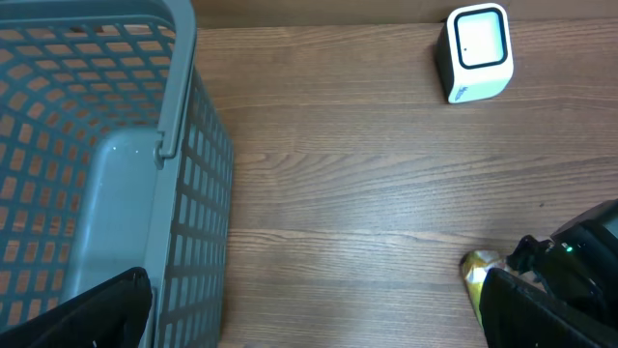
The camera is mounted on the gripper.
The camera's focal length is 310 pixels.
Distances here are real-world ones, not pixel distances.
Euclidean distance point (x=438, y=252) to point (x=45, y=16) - 535 mm
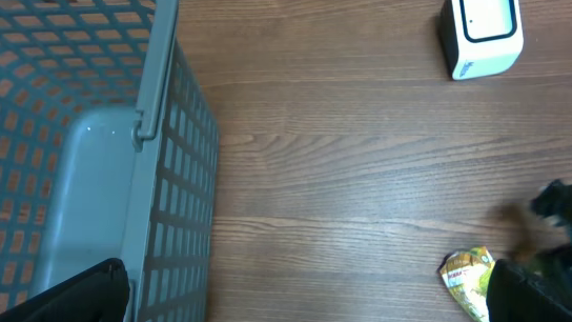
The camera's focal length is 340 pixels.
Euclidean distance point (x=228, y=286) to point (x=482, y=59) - 469 mm
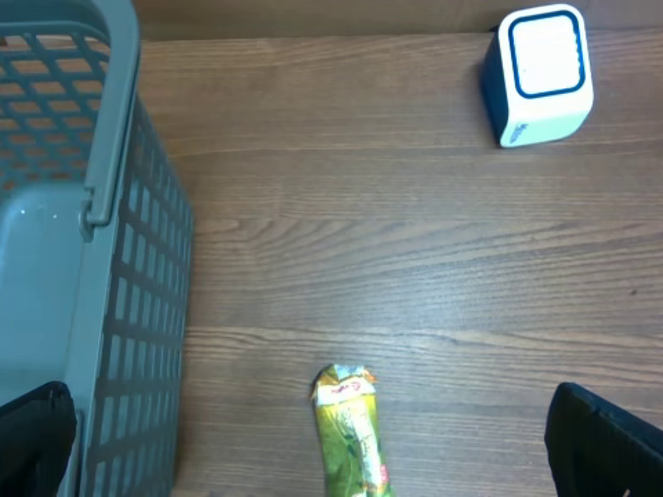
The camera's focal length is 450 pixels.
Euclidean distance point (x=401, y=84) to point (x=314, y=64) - 114 mm
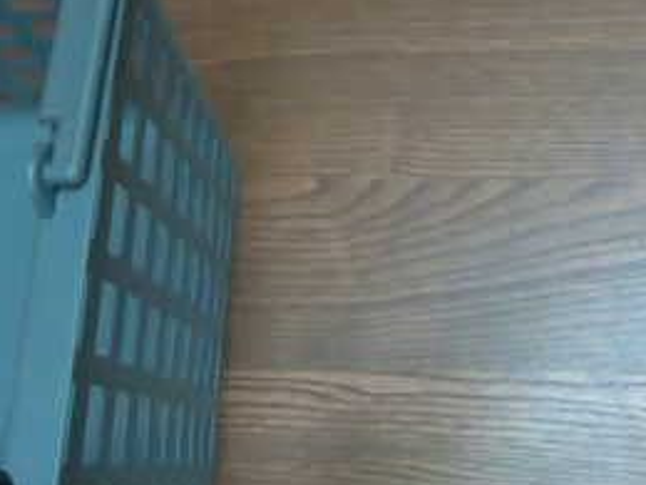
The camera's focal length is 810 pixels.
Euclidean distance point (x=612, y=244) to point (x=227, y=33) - 298 mm
